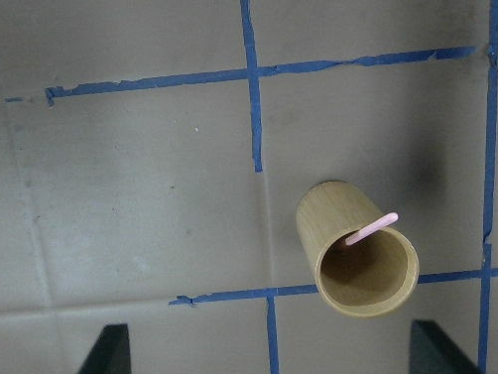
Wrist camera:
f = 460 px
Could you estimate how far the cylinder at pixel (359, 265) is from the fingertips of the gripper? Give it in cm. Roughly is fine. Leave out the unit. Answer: 31
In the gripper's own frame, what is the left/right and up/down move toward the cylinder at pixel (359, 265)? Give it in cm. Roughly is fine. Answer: 11 to the right; 6 down
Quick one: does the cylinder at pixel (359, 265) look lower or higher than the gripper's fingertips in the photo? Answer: higher
